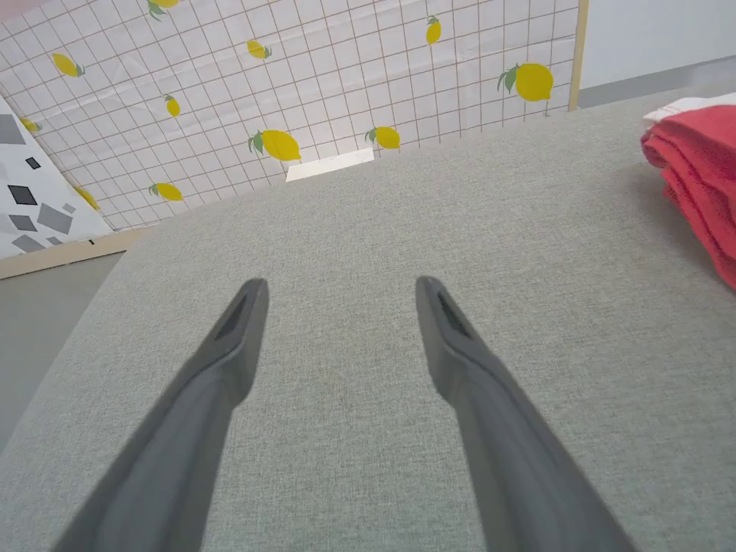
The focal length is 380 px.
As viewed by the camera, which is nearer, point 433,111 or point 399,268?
point 399,268

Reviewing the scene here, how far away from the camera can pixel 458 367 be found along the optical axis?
8.2 centimetres

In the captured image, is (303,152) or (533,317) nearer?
(533,317)

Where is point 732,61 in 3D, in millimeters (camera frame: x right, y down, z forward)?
(980, -575, 1025)

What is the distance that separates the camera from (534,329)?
221 millimetres

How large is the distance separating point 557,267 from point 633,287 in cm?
4.0

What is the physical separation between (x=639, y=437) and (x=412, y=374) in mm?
105

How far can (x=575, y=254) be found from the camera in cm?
25.1

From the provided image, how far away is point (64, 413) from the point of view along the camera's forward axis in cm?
26.1

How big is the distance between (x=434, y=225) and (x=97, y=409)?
0.288 meters

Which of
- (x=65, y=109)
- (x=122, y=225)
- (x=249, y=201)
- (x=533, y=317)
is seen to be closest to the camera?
(x=533, y=317)

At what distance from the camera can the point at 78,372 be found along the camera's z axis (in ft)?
0.946

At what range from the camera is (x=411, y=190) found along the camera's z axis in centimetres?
34.7

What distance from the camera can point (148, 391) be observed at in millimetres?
252

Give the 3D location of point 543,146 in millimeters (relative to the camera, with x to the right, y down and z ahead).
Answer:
(161, -120, 357)

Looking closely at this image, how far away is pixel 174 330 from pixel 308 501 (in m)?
0.176

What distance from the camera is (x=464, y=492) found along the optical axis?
0.176 m

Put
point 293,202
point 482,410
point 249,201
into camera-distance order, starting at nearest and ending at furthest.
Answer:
point 482,410
point 293,202
point 249,201

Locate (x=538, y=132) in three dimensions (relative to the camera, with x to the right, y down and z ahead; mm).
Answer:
(170, -145, 387)

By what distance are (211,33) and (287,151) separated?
297mm

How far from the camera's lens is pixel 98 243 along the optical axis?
1081 mm

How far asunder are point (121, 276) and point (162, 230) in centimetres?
7.7

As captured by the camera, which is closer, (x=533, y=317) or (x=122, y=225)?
(x=533, y=317)
